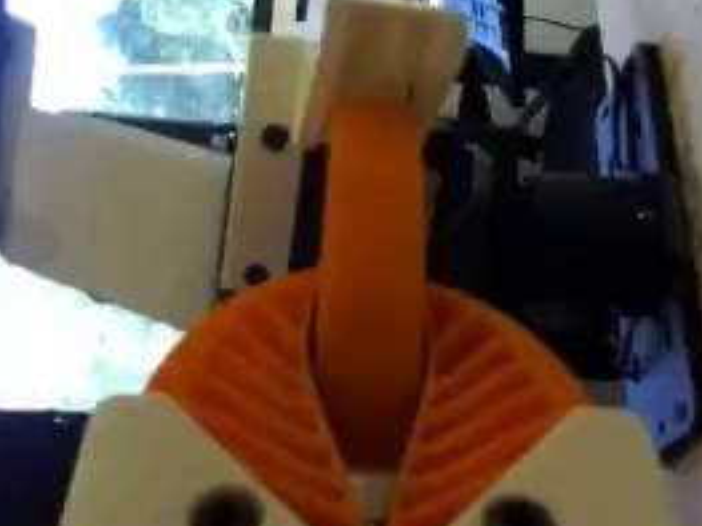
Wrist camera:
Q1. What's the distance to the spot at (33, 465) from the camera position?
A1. 142.7 centimeters

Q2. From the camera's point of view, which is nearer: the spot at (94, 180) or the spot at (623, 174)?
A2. The spot at (94, 180)

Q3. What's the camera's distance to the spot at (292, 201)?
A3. 28.0 centimeters

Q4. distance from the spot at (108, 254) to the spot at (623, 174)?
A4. 25.9 centimeters

